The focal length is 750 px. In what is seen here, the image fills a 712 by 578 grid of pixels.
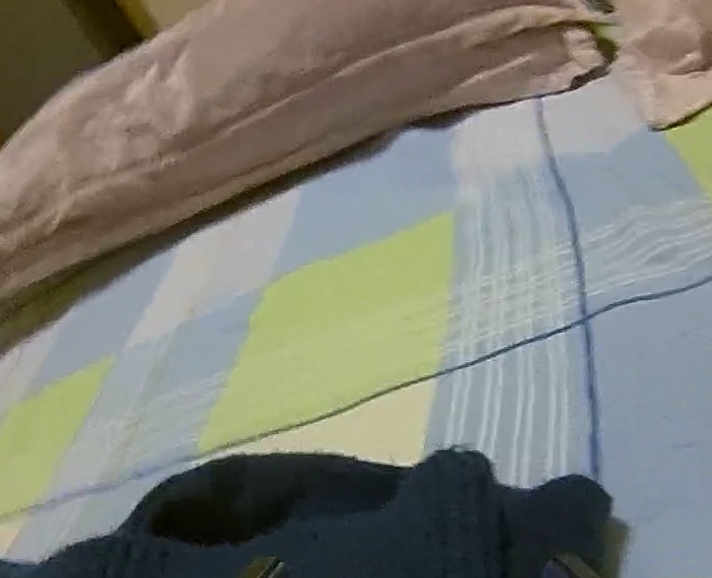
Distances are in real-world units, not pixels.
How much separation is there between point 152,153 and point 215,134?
73 mm

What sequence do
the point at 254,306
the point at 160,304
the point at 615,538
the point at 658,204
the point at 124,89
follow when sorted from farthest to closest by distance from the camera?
the point at 124,89
the point at 160,304
the point at 254,306
the point at 658,204
the point at 615,538

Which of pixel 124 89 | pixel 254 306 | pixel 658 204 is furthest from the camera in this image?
pixel 124 89

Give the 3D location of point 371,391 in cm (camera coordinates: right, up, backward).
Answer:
(0.8, -5.0, -36.4)

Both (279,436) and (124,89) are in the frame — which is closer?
(279,436)

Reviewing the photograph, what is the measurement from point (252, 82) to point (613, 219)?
0.379 m

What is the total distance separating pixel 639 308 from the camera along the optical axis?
11.72 inches

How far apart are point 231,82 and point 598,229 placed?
39.8 cm

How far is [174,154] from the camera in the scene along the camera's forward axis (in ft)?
2.239

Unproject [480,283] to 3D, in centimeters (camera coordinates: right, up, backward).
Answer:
(6.4, 0.3, -39.0)

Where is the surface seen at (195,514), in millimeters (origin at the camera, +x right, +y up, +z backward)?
(-55, -74, -242)

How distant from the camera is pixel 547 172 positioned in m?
0.447

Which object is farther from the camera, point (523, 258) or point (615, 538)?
point (523, 258)

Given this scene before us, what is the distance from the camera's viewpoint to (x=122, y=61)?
0.793 meters

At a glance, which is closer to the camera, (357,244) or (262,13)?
(357,244)

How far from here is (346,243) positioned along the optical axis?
20.63 inches

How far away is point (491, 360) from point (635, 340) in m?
0.070

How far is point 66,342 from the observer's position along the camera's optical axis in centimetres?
70.6

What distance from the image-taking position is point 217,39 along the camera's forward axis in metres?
0.694

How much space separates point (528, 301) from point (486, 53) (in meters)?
0.282

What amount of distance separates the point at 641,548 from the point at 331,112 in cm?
49.3

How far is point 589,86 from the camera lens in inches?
20.39

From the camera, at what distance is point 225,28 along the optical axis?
69.6 centimetres
